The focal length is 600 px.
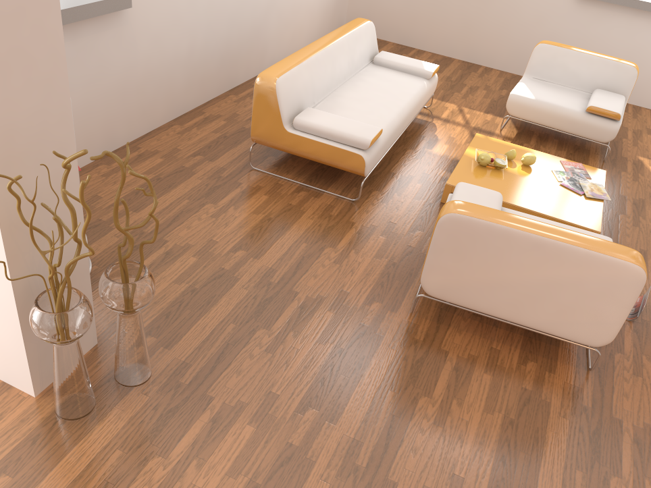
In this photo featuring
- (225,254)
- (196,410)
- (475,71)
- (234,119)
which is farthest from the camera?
(475,71)

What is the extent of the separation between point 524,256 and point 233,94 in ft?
10.7

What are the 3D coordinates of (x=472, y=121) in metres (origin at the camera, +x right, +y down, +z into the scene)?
(1.32, -1.10, 5.38)

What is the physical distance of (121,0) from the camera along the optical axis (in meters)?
3.53

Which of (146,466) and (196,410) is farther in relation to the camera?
(196,410)

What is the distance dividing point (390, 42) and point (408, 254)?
4348 millimetres

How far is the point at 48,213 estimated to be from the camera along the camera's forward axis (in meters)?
2.06

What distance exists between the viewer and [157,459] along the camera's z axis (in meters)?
2.18

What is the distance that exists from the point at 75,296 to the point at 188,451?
0.70 meters

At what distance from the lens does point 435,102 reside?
563cm

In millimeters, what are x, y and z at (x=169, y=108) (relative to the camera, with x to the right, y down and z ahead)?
(-1163, -1014, 4468)

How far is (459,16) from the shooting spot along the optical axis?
6.68 metres

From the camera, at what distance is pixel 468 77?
6389 mm

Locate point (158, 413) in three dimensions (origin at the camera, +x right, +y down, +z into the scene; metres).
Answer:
(-0.66, 0.67, 2.35)

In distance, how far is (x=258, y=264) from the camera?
3218 millimetres

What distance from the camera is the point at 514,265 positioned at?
2683 millimetres

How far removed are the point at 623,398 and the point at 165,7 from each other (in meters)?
3.59

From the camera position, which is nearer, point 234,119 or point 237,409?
point 237,409

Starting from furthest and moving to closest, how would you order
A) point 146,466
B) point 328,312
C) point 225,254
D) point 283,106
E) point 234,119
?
1. point 234,119
2. point 283,106
3. point 225,254
4. point 328,312
5. point 146,466

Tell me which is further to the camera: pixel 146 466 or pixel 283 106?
pixel 283 106

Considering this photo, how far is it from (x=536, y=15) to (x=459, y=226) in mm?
4676

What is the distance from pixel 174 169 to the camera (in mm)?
3933

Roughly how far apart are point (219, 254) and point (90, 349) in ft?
2.97
